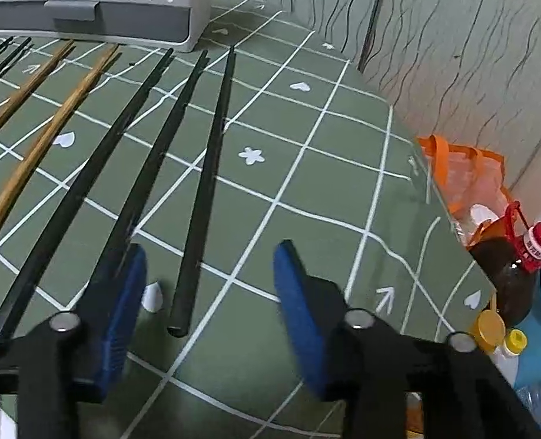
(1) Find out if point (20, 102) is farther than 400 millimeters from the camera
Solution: nope
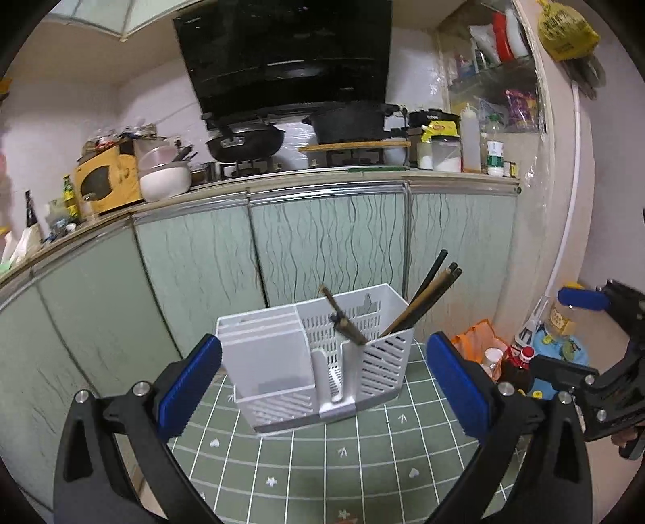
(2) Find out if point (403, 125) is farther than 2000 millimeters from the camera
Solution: nope
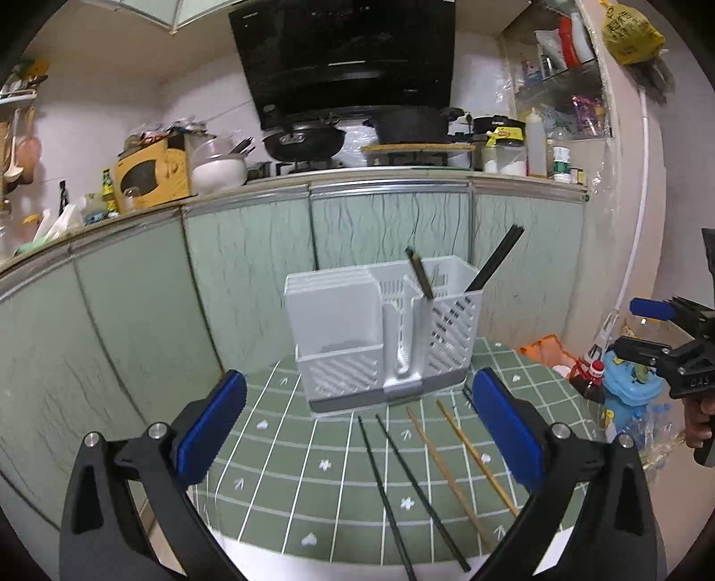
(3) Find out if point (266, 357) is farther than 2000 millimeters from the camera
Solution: nope
